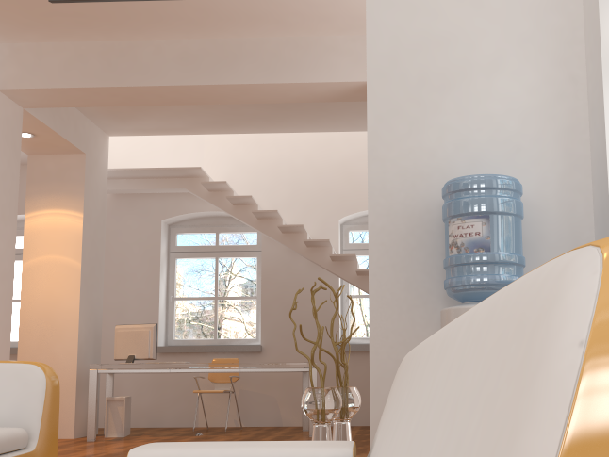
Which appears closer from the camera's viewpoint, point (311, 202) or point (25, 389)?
point (25, 389)

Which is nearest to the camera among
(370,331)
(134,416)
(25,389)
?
(25,389)

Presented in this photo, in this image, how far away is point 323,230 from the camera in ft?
35.1

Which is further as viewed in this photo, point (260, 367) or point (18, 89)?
point (260, 367)

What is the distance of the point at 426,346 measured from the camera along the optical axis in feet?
3.89

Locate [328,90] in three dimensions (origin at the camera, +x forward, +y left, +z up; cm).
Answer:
(711, -21, 116)

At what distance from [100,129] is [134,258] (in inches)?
77.4

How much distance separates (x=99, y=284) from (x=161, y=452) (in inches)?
306

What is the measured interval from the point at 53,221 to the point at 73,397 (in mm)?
1858

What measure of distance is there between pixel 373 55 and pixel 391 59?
96 millimetres

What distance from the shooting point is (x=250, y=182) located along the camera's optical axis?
10923 mm

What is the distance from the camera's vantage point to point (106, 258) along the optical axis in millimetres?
10944

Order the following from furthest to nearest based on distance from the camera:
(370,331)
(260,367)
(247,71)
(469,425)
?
(260,367) → (247,71) → (370,331) → (469,425)

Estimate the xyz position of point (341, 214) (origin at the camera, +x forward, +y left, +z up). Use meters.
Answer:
(10.72, -0.48, 0.18)

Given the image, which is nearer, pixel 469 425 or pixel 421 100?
pixel 469 425

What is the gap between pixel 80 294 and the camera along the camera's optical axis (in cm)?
892

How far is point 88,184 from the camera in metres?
9.22

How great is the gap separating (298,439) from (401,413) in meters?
7.11

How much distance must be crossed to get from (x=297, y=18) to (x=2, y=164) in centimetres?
279

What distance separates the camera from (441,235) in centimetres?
412

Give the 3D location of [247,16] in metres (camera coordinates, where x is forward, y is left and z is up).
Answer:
(6.63, 0.44, 1.66)

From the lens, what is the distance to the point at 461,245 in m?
3.71

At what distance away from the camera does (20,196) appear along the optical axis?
1122 centimetres
